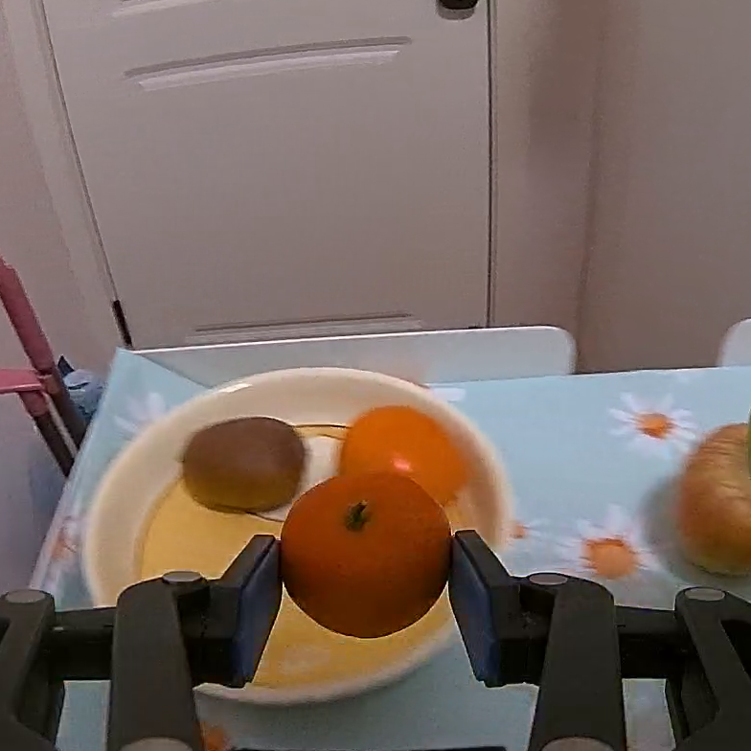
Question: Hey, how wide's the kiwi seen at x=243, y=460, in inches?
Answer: It's about 2.6 in across.

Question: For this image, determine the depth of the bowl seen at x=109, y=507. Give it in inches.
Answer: 13.2 in, roughly.

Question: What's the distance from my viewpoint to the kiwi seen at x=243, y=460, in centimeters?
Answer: I'd estimate 34.5 cm.

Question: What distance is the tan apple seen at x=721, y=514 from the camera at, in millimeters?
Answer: Looks like 280 mm.

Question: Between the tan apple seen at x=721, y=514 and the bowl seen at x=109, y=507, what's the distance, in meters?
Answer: Looks like 0.286 m.

